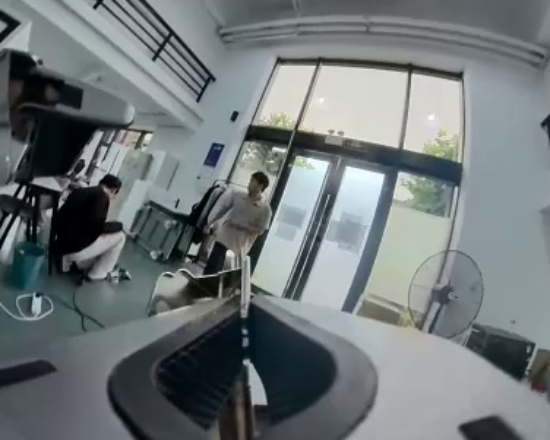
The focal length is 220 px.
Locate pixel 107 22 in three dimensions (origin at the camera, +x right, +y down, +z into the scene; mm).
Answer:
(-2340, -2759, 1801)

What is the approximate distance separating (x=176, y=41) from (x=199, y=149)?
228.2 cm

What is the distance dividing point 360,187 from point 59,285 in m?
3.77

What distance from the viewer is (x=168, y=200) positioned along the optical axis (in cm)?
404.3

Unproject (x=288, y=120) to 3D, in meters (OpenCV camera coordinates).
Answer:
(0.291, -1.860, 3.863)

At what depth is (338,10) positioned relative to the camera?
328.4 cm

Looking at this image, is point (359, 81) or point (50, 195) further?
point (359, 81)

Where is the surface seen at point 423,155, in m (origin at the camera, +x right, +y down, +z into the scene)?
(2.215, -0.878, 2.877)

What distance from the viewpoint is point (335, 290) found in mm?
3160

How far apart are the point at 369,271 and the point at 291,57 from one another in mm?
4433

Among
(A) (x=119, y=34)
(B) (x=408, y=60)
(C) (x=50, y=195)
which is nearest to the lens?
(C) (x=50, y=195)

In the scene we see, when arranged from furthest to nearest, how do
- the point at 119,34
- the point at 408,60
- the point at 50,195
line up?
the point at 408,60 > the point at 119,34 > the point at 50,195

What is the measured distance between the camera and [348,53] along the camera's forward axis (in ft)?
11.24

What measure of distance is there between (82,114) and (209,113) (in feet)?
15.39

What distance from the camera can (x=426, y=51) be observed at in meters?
2.73

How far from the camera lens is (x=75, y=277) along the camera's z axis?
61.55 inches

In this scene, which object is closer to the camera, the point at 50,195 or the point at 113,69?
the point at 50,195

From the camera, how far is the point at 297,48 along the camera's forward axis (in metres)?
3.71

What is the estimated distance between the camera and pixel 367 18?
106.56 inches

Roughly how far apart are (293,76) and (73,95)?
4.91 meters

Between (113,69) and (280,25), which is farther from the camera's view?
(280,25)

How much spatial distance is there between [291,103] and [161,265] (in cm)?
372.6

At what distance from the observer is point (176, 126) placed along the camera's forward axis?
14.599ft
